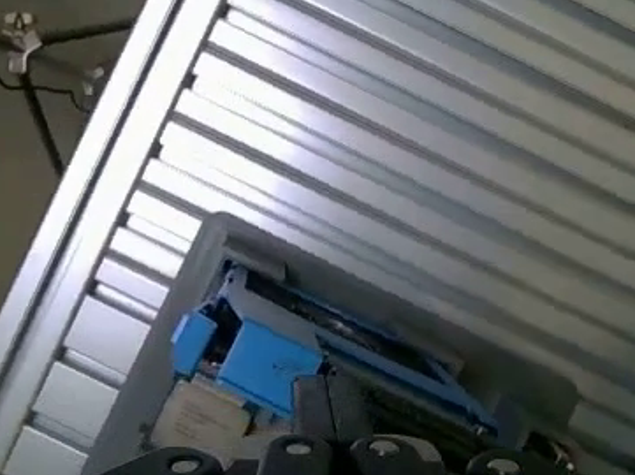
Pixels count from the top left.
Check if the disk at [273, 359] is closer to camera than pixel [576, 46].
yes
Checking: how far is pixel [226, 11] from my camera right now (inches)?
roughly 14 inches
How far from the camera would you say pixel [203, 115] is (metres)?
roughly 0.36 metres
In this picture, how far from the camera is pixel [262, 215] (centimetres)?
roughly 36 centimetres
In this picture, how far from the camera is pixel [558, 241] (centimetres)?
roughly 37 centimetres
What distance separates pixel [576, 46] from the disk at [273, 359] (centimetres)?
roughly 26 centimetres
